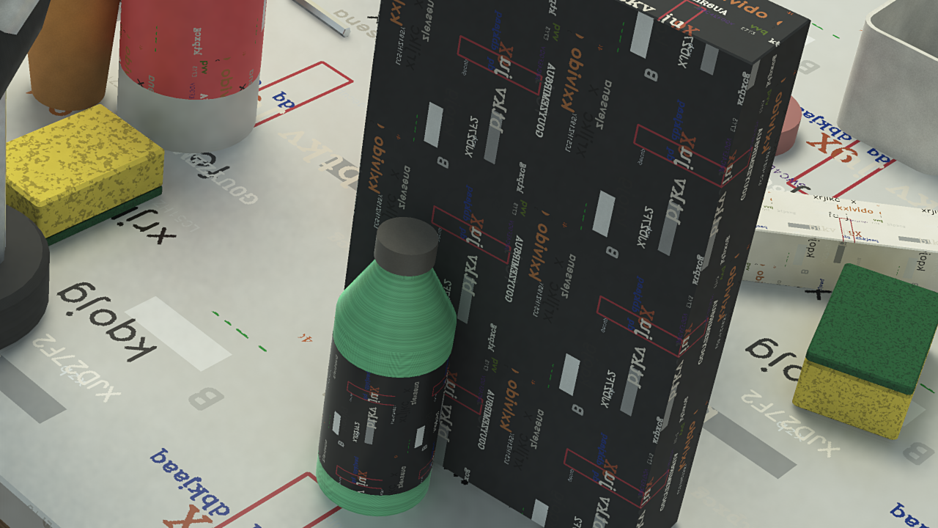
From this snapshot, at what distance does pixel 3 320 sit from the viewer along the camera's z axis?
45.93 inches

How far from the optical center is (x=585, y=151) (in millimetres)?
998

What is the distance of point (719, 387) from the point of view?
123.9cm

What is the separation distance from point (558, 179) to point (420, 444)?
16.9 centimetres

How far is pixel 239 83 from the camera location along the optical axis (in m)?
1.335

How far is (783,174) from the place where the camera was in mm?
1420

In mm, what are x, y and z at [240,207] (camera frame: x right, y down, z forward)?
(-138, -34, 1313)

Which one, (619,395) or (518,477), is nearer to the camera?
(619,395)

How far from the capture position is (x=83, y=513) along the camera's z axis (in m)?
1.094

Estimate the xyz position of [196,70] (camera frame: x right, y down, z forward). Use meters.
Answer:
(-0.165, -0.117, 1.313)

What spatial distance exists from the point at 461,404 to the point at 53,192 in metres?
0.285

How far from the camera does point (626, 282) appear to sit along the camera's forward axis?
3.346ft

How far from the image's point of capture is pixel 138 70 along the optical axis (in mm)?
1325

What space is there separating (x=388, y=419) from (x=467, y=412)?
0.060m

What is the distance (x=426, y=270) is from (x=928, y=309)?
1.164 feet

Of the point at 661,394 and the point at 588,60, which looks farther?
the point at 661,394

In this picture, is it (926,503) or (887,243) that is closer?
(926,503)
